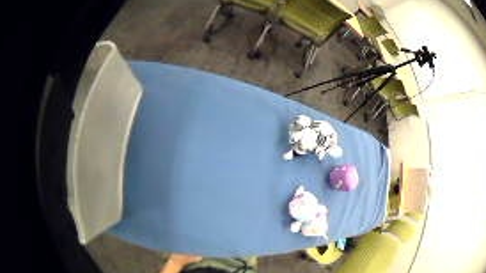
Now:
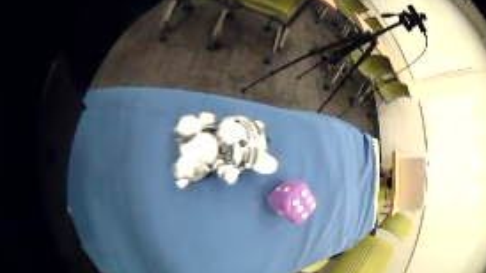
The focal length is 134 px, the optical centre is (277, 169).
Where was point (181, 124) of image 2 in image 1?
[304, 120]
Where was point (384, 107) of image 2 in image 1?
[394, 124]
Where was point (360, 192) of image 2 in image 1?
[377, 187]
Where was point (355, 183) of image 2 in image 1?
[374, 179]
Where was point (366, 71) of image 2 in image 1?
[383, 93]
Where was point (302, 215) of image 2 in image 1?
[352, 185]
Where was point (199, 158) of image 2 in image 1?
[313, 141]
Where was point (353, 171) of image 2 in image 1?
[373, 170]
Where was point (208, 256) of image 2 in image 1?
[289, 213]
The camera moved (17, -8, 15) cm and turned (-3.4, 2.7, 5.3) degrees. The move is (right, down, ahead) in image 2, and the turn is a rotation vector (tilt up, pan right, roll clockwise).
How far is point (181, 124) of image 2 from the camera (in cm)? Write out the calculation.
In image 1: (304, 120)
Lens distortion: too large to triangulate
Depth ~ 15.4 cm
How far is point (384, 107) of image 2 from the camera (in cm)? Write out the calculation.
In image 1: (394, 124)
Lens distortion: too large to triangulate
Depth ~ 201.0 cm
